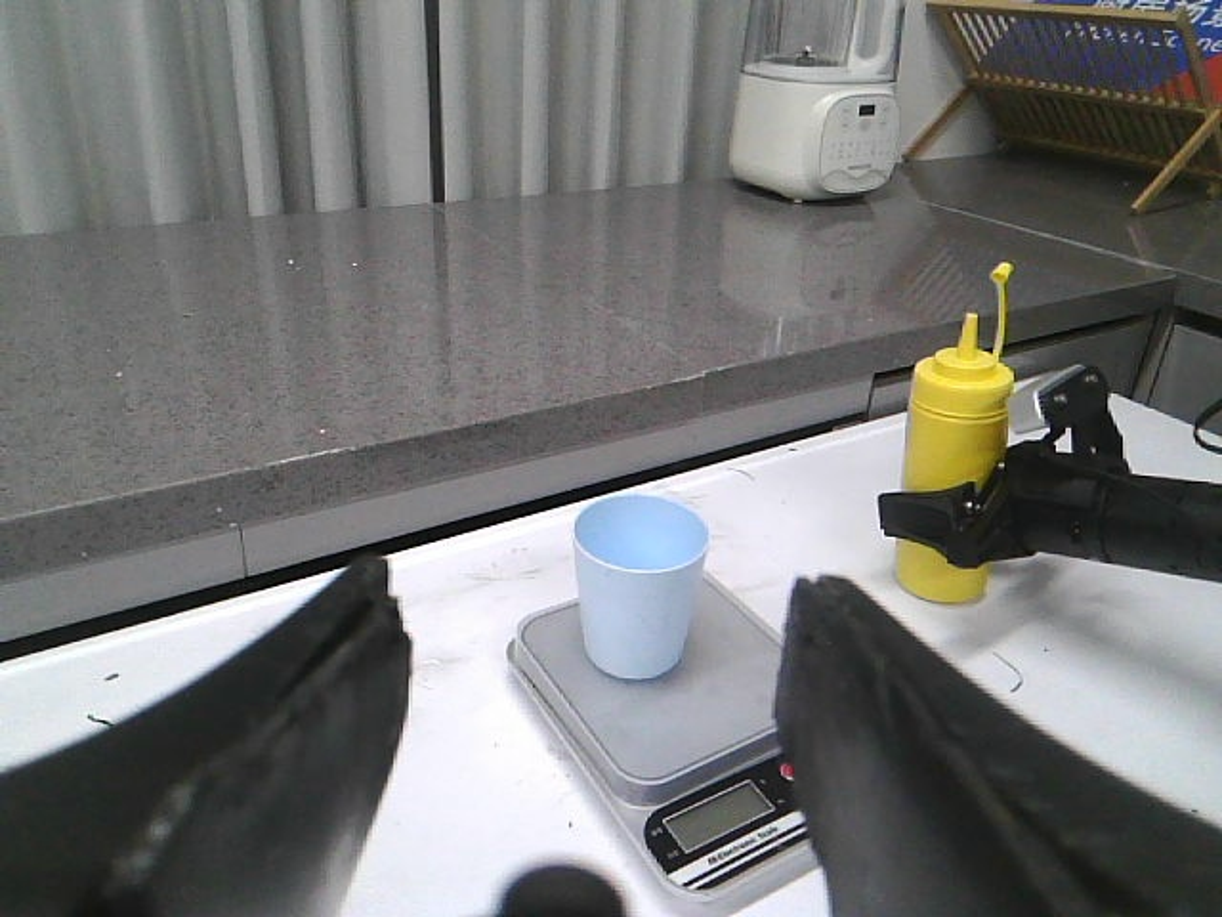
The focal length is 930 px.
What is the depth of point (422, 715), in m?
0.548
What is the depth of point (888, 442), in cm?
89.0
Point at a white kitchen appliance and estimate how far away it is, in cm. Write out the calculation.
Pixel: (816, 113)
Edges: (737, 97), (895, 101)
Size in pixels = √((895 − 737)² + (101 − 97)²) = 158 px
Actual size ≈ 22.2 cm
Depth = focal length × actual size ÷ size in pixels = 930 × 22.2 ÷ 158 = 130.7 cm
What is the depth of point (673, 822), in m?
0.462
